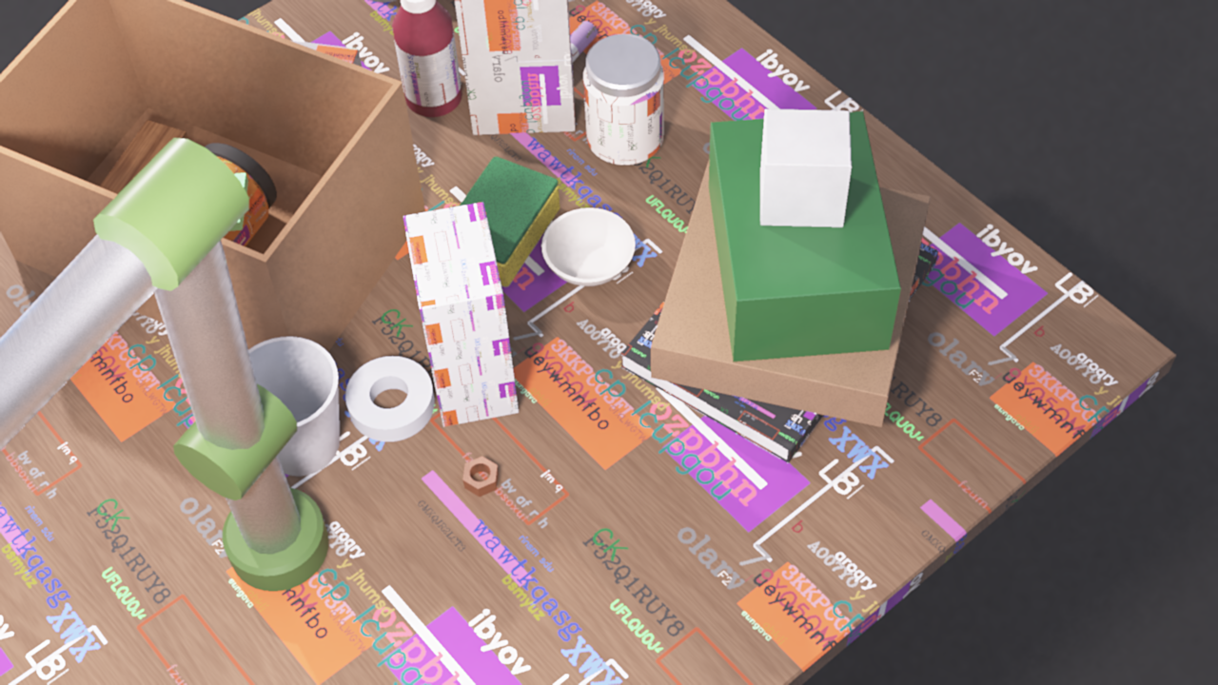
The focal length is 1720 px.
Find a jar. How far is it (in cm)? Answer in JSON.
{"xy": [624, 99], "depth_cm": 147.8}
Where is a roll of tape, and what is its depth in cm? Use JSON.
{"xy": [398, 417], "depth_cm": 138.5}
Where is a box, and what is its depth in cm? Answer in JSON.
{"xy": [805, 167], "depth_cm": 126.0}
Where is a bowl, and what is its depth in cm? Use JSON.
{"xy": [588, 246], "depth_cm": 149.5}
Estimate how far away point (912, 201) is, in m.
1.435
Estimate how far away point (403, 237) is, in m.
1.501
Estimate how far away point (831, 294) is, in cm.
128.3
